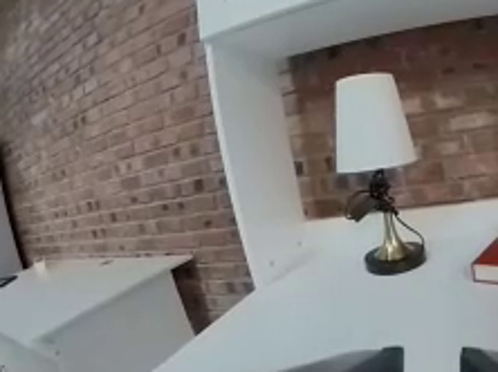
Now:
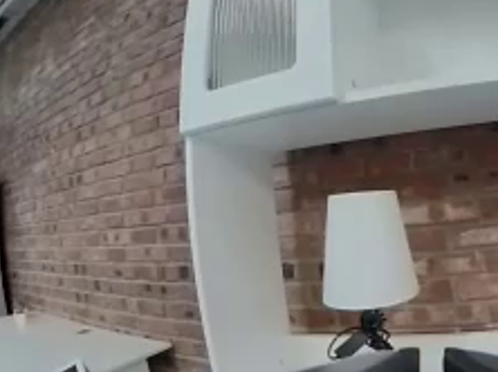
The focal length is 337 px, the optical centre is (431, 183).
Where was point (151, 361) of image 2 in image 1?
[175, 273]
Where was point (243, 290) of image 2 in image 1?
[263, 177]
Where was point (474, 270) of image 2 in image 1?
[463, 151]
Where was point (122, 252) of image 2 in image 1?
[135, 179]
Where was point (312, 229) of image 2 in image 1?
[317, 127]
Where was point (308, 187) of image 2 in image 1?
[310, 89]
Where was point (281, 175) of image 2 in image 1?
[286, 81]
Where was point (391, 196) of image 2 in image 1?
[391, 79]
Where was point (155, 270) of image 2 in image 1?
[171, 188]
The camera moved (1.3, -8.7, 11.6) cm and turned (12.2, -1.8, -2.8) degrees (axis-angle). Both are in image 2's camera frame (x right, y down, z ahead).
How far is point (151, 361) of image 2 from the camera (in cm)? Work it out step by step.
In image 1: (175, 273)
Lens distortion: too large to triangulate
Depth ≈ 90.0 cm
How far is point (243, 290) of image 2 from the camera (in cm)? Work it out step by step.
In image 1: (263, 177)
Lens distortion: too large to triangulate
Depth ≈ 59.8 cm
